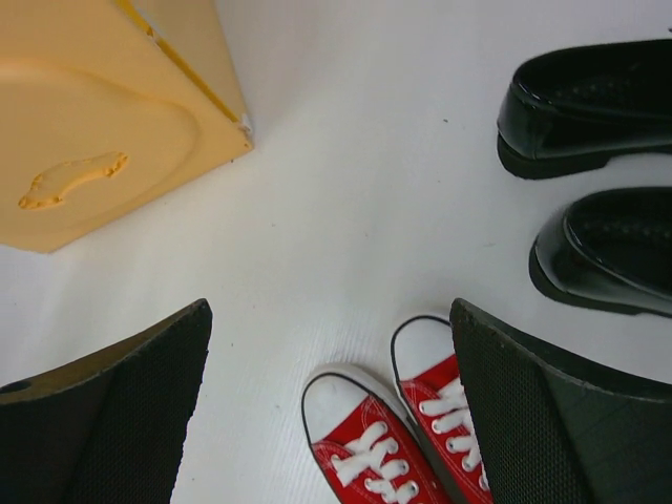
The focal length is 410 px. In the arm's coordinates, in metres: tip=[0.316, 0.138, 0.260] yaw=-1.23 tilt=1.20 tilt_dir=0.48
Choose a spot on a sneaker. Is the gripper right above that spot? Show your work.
Sneaker: at (370, 459)
Spot straight below the gripper: (415, 350)
Offset right in the image ≈ -0.040 m
Offset up in the image ≈ -0.082 m
Image right, in the arm's axes = (cos(yaw), sin(yaw)) = (cos(-1.23), sin(-1.23)) = (0.334, -0.942)
Image up, in the arm's axes = (-sin(yaw), cos(yaw)) = (0.942, 0.334)
Move = offset right × image right + offset up × image up = -0.040 × (0.334, -0.942) + (-0.082) × (0.942, 0.334) = (-0.091, 0.010) m
Target = tip + move = (0.316, 0.138) + (-0.091, 0.010) = (0.225, 0.148) m
Distance to move = √((-0.091)² + 0.010²) = 0.092 m
Lined up (within 0.02 m)? 0.092 ≥ 0.02, so no
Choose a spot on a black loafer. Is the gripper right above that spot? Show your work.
Black loafer: at (582, 107)
Spot straight below the gripper: (415, 350)
Offset right in the image ≈ 0.139 m
Offset up in the image ≈ 0.163 m
Image right, in the arm's axes = (cos(yaw), sin(yaw)) = (cos(-1.23), sin(-1.23)) = (0.334, -0.942)
Image up, in the arm's axes = (-sin(yaw), cos(yaw)) = (0.942, 0.334)
Move = offset right × image right + offset up × image up = 0.139 × (0.334, -0.942) + 0.163 × (0.942, 0.334) = (0.200, -0.076) m
Target = tip + move = (0.316, 0.138) + (0.200, -0.076) = (0.516, 0.062) m
Distance to move = √(0.200² + (-0.076)²) = 0.214 m
Lined up (within 0.02 m)? 0.214 ≥ 0.02, so no
